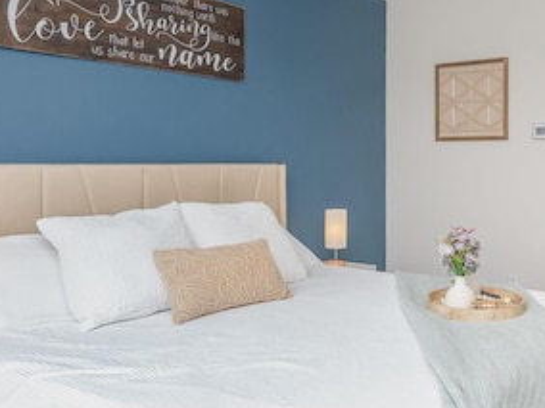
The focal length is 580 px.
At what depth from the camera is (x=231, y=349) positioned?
1.97 metres

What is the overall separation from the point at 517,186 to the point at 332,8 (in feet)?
6.38

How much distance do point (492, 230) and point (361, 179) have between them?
1.12 m

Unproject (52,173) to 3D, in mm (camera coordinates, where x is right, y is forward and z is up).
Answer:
(-954, 2873, 142)

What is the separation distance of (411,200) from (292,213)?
4.03ft

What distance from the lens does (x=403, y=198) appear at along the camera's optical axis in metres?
4.85

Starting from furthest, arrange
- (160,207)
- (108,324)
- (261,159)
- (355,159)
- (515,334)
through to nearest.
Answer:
1. (355,159)
2. (261,159)
3. (160,207)
4. (108,324)
5. (515,334)

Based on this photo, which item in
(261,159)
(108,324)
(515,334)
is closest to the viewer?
(515,334)

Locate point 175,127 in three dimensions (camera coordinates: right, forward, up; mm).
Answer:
(-516, 3455, 436)

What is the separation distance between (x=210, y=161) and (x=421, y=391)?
2.36 m

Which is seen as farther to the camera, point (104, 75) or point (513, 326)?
point (104, 75)

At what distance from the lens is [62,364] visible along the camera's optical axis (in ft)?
6.27

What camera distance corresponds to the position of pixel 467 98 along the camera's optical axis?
441cm

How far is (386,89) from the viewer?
493 cm

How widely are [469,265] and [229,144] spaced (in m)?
1.86

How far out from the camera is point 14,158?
2.87 metres

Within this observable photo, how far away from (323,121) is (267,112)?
1.86ft

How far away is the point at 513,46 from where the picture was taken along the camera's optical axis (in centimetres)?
415

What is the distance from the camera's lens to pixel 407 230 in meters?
4.83

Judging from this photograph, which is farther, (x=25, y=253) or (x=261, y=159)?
(x=261, y=159)

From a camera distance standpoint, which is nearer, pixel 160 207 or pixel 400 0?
pixel 160 207

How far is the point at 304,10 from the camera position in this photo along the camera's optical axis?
415 centimetres

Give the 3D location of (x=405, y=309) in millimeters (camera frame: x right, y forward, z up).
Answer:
(522, 2218, -409)
